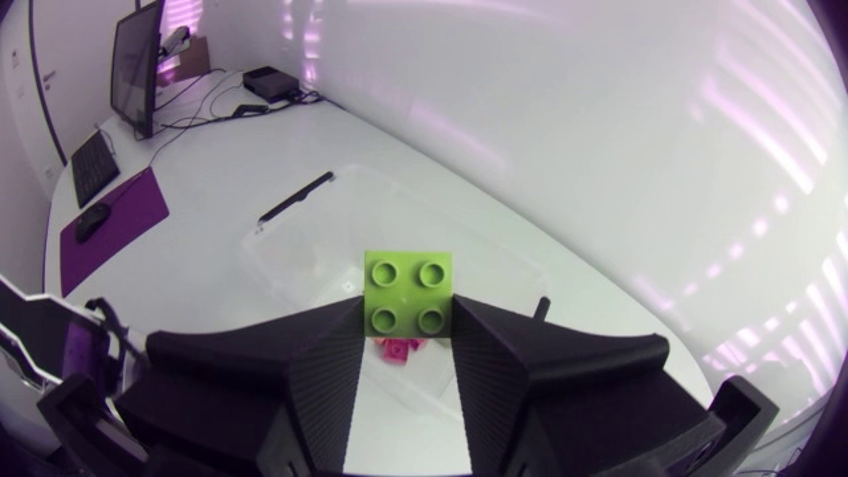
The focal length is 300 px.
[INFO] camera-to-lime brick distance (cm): 10
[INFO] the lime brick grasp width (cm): 3
